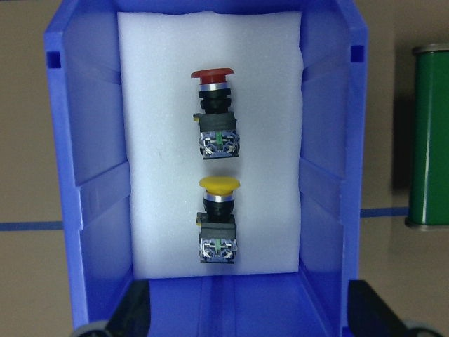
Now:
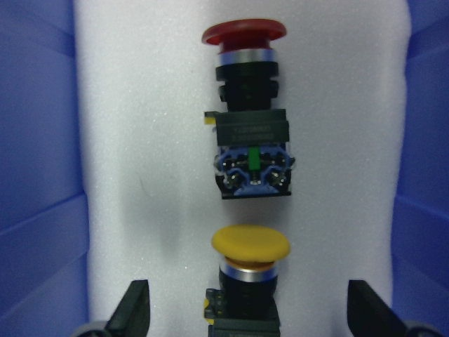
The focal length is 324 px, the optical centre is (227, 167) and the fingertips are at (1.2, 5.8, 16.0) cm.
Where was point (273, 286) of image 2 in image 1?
[232, 205]
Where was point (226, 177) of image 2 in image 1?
[205, 148]
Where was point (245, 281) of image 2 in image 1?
[216, 201]
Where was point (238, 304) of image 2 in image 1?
[213, 215]
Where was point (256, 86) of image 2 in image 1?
[219, 101]
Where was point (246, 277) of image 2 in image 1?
[216, 199]
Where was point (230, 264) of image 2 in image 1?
[208, 194]
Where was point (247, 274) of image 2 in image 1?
[217, 197]
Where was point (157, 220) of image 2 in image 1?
[169, 175]
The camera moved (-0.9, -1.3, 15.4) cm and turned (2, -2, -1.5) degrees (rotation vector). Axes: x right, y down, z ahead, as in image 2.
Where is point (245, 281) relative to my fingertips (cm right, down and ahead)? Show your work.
In image 1: (216, 201)
Lens distortion: small
Corrected for the turn = (216, 201) rotated by (-2, 2, 1.5) degrees = (226, 212)
Disparity in y = 212 - 281 = -69 px
Pixels from centre = 212 - 167 = 45 px
Depth = (focal length * move down - pixels from centre * move ahead) / disparity = (324 * (-1.3) - 45 * 15.4) / (-69) = (-421.2 - 693) / (-69) = -1114.2 / (-69) = 16.1 cm
Right of the camera = (x - centre x) * depth / focal length = (245 - 227) * 16.1 / 324 = 0.9 cm
Down from the camera = (y - centre y) * depth / focal length = (281 - 167) * 16.1 / 324 = 5.7 cm
Offset = (right, down, depth) - fingertips = (0.9, 5.7, 16.1) - (1.2, 5.8, 16.0) = (-0.3, -0.1, 0.1) cm
Is that point where the fingertips would close? yes
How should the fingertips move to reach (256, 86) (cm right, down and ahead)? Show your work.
In image 1: (219, 101)
Lens distortion: small
Corrected for the turn = (219, 101) rotated by (-2, 2, 1.5) degrees = (232, 113)
Disparity in y = 113 - 86 = 27 px
Pixels from centre = 113 - 167 = -54 px
Depth = (focal length * move down - pixels from centre * move ahead) / disparity = (324 * (-1.3) - (-54) * 15.4) / 27 = (-421.2 - (-831.6)) / 27 = 410.4 / 27 = 15.2 cm
Right of the camera = (x - centre x) * depth / focal length = (256 - 227) * 15.2 / 324 = 1.4 cm
Down from the camera = (y - centre y) * depth / focal length = (86 - 167) * 15.2 / 324 = -3.8 cm
Offset = (right, down, depth) - fingertips = (1.4, -3.8, 15.2) - (1.2, 5.8, 16.0) = (0.2, -9.6, -0.8) cm
Is that point where the fingertips would close? no
